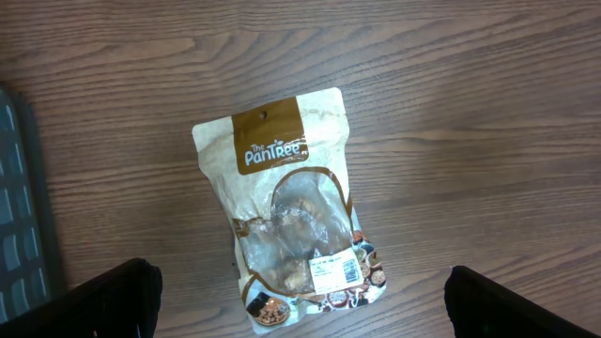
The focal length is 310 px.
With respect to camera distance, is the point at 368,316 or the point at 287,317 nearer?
the point at 287,317

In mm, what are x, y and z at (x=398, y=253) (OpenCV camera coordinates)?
(110, 97, 349)

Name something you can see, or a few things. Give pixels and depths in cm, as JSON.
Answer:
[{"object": "white barcode label", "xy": [337, 273], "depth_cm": 30.2}, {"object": "pouch", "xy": [292, 216], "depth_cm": 30.1}]

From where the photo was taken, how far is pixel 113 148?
0.307m

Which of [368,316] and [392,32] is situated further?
[368,316]

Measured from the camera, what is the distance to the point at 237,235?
31.5cm

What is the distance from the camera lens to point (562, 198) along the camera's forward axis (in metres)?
0.366

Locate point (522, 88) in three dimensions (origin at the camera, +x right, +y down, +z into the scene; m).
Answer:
(0.256, -0.094, 0.350)

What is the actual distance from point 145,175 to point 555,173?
46.9cm

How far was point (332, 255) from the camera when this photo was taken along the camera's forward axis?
30.1cm

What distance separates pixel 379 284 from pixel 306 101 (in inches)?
7.90

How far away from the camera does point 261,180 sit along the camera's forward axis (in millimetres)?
291

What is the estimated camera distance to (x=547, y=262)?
0.371 m

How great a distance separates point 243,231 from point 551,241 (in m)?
0.371

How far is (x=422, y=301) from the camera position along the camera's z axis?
1.170 feet

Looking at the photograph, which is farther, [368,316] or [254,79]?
[368,316]

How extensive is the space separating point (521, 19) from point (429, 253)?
28.8 centimetres

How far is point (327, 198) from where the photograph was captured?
311mm
